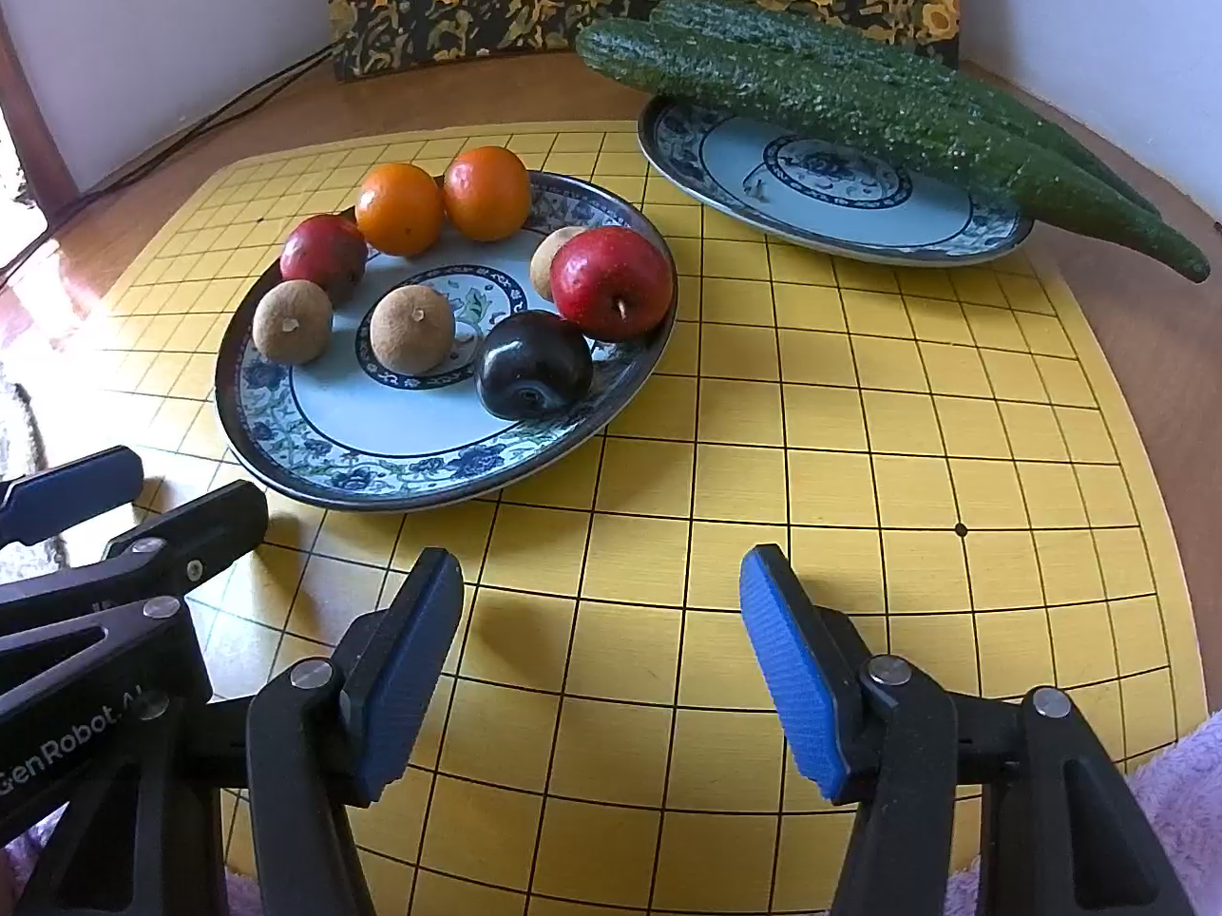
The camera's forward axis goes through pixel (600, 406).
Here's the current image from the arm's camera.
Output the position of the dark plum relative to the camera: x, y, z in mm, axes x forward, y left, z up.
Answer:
(136, 16, 10)
